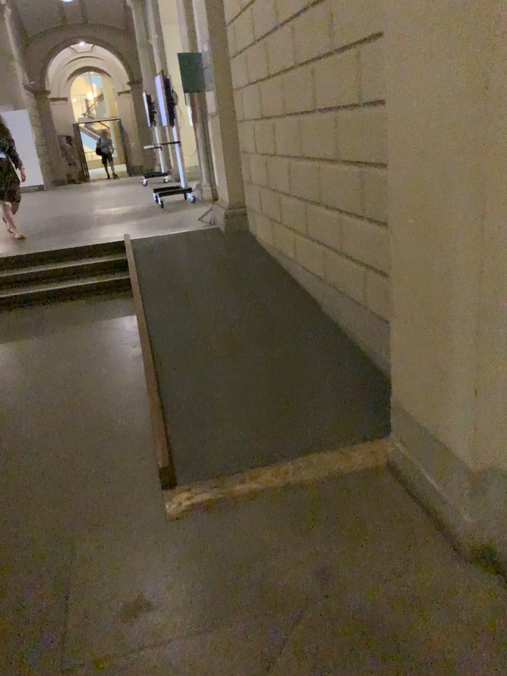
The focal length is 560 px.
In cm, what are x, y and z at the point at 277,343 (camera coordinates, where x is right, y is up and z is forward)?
(16, -8, 350)

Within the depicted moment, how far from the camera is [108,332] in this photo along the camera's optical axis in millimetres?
4418

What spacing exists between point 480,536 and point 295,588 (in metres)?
0.63

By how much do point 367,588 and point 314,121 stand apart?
2.65m

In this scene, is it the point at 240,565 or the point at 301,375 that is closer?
the point at 240,565

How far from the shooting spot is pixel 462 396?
1.74 metres

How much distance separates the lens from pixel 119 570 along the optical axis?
1.98 meters

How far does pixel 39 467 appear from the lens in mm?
2674

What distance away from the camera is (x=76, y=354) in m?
4.05

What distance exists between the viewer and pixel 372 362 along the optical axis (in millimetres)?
3145

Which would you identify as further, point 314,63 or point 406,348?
point 314,63

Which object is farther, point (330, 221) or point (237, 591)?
point (330, 221)

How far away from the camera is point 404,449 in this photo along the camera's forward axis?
7.24 feet

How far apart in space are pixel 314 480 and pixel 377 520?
1.11 feet

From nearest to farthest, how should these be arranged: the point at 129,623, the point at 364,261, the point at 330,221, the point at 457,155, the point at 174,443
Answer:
the point at 457,155 → the point at 129,623 → the point at 174,443 → the point at 364,261 → the point at 330,221

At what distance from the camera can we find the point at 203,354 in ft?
11.3

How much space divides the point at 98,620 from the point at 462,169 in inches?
68.7

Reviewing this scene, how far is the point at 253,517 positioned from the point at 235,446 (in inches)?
18.9

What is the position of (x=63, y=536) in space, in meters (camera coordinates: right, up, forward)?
(-0.74, -0.80, 2.18)

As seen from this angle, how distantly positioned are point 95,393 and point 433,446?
2.13m

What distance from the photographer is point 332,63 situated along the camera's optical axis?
296cm

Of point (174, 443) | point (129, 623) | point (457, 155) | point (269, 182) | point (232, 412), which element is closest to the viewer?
point (457, 155)

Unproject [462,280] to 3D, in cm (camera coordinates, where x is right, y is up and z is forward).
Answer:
(61, 15, 162)
